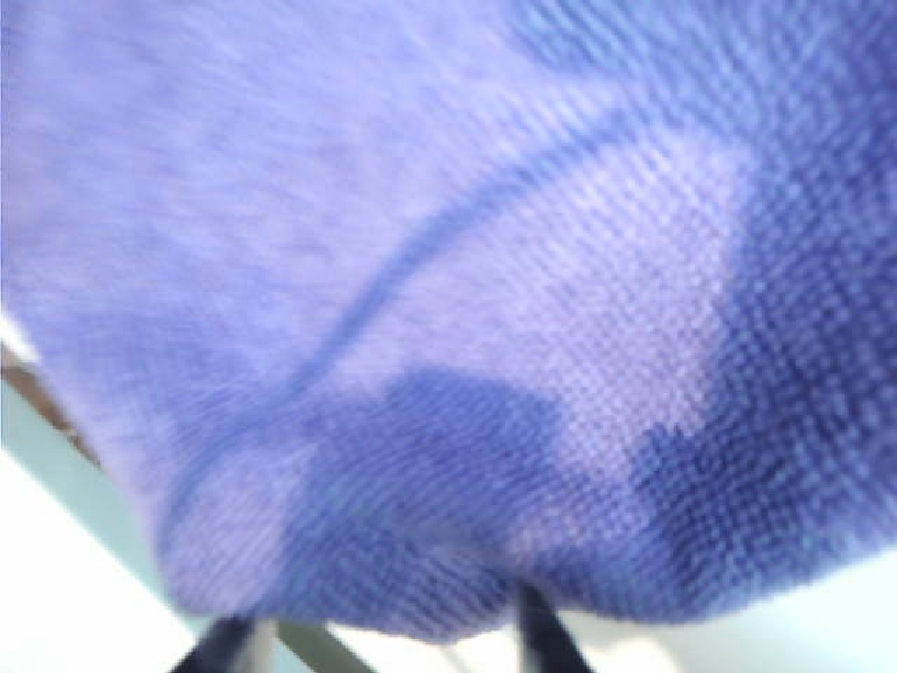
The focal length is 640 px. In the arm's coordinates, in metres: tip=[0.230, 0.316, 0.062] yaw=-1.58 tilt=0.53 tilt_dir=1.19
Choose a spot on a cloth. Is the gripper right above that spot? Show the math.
Cloth: at (425, 304)
Spot straight below the gripper: (425, 552)
Gap right in the image ≈ -0.005 m
Gap up in the image ≈ 0.038 m
Image right, in the arm's axes = (cos(yaw), sin(yaw)) = (cos(-1.58), sin(-1.58)) = (-0.009, -1.000)
Image up, in the arm's axes = (-sin(yaw), cos(yaw)) = (1.000, -0.009)
Move = gap right · image right + gap up · image up = -0.005 · (-0.009, -1.000) + 0.038 · (1.000, -0.009) = (0.038, 0.005) m
Target = tip + move = (0.230, 0.316) + (0.038, 0.005) = (0.268, 0.321) m
Distance to move = √(0.038² + 0.005²) = 0.038 m
Lined up (within 0.02 m)? 0.038 ≥ 0.02, so no
